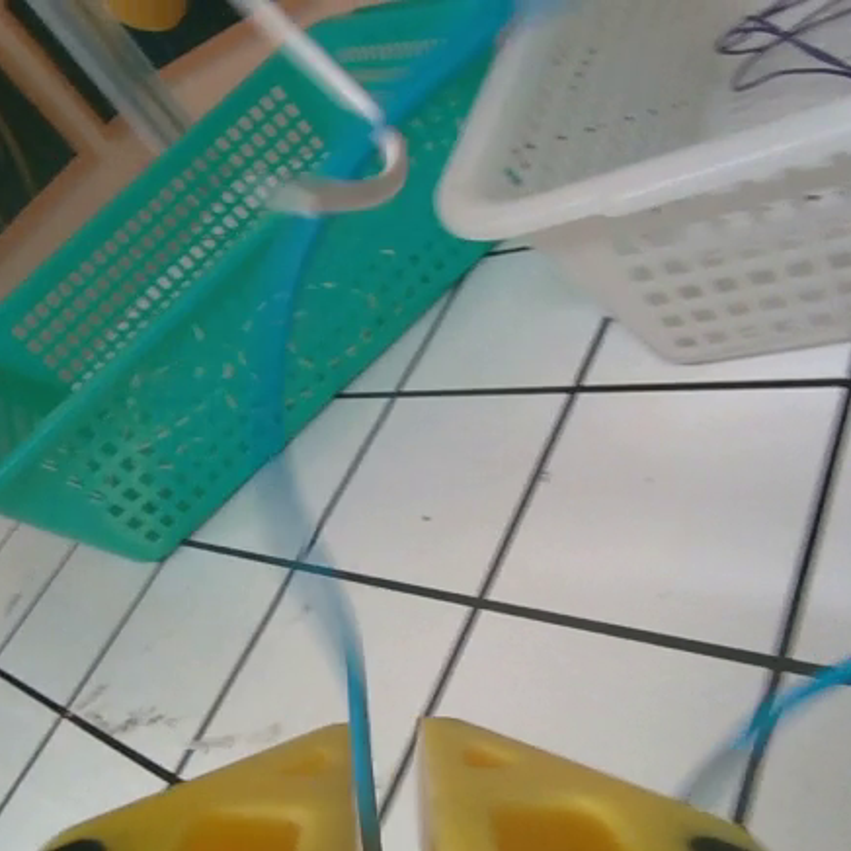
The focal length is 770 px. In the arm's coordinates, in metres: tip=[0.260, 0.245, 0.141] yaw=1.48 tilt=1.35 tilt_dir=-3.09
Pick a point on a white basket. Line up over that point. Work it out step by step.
White basket: at (789, 213)
Going straight down, the gripper lands: below the image
Gap right in the image ≈ 0.092 m
Gap up in the image ≈ 0.147 m
Image right, in the arm's axes = (cos(yaw), sin(yaw)) = (cos(1.48), sin(1.48)) = (0.091, 0.996)
Image up, in the arm's axes = (-sin(yaw), cos(yaw)) = (-0.996, 0.091)
Move = gap right × image right + gap up × image up = 0.092 × (0.091, 0.996) + 0.147 × (-0.996, 0.091) = (-0.138, 0.105) m
Goal = tip + move = (0.260, 0.245) + (-0.138, 0.105) = (0.122, 0.350) m
Length of the move = √((-0.138)² + 0.105²) = 0.173 m
Lined up before moving (within 0.02 m)? 0.173 ≥ 0.02, so no
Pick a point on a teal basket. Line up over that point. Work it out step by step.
Teal basket: at (90, 418)
Going straight down, the gripper lands: below the image
Gap right in the image ≈ -0.166 m
Gap up in the image ≈ 0.218 m
Image right, in the arm's axes = (cos(yaw), sin(yaw)) = (cos(1.48), sin(1.48)) = (0.091, 0.996)
Image up, in the arm's axes = (-sin(yaw), cos(yaw)) = (-0.996, 0.091)
Move = gap right × image right + gap up × image up = -0.166 × (0.091, 0.996) + 0.218 × (-0.996, 0.091) = (-0.232, -0.145) m
Goal = tip + move = (0.260, 0.245) + (-0.232, -0.145) = (0.028, 0.100) m
Length of the move = √((-0.232)² + (-0.145)²) = 0.274 m
Lined up before moving (within 0.02 m)? 0.274 ≥ 0.02, so no
